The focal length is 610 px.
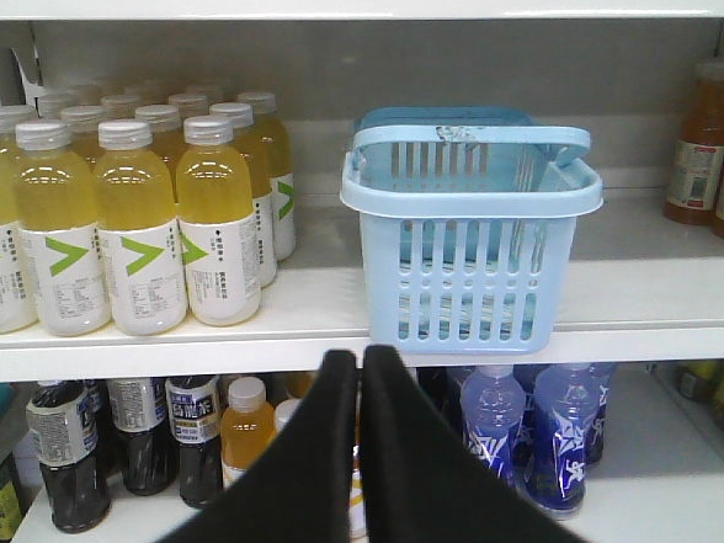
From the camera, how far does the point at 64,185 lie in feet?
1.612

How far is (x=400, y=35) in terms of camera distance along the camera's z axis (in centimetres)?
76.9

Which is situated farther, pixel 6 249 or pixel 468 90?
pixel 468 90

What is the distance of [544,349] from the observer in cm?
55.8

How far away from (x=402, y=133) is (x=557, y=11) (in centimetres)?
14.2

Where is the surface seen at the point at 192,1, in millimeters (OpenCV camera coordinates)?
(-119, -189, 417)

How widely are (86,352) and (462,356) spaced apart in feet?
1.072

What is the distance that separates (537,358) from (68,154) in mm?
445

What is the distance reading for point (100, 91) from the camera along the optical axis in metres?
0.662

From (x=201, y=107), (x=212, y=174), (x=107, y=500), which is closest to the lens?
(x=212, y=174)

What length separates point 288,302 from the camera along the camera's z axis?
0.599 meters

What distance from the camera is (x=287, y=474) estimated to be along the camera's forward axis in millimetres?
75

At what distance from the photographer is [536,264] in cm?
47.3

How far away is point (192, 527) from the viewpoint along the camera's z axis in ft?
0.209

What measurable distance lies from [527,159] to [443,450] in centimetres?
57.7

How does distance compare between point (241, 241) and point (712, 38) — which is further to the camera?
point (712, 38)

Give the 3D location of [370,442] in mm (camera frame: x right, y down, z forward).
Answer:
(1, 27, 99)

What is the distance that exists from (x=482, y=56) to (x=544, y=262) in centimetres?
42.4

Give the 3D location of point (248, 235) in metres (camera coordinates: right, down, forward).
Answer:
(-0.100, -0.031, 0.529)

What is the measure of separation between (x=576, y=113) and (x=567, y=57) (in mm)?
78

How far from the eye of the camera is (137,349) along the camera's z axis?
53.6cm

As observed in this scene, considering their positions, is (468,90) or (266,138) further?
(468,90)

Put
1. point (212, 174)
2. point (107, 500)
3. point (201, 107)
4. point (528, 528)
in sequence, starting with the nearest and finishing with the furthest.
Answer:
point (528, 528)
point (212, 174)
point (201, 107)
point (107, 500)
